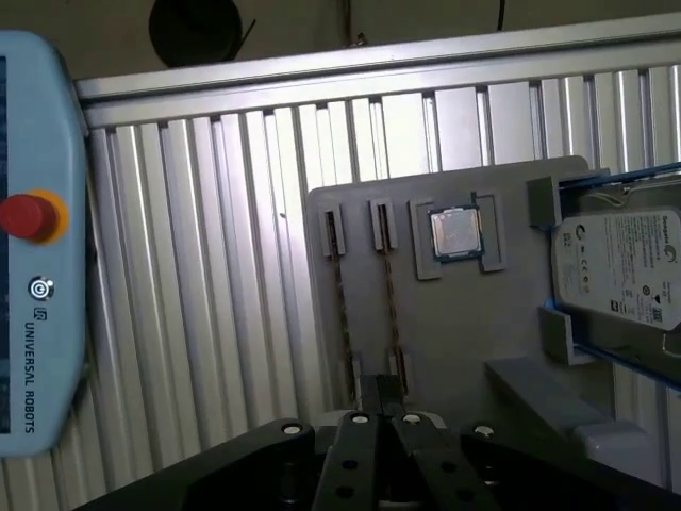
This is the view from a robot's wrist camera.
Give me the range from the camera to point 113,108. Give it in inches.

12.1

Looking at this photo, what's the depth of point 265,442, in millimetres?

105

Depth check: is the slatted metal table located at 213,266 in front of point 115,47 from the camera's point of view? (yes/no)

yes

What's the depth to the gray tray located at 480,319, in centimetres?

31.1

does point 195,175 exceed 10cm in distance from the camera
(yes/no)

yes

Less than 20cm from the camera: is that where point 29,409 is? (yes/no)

no

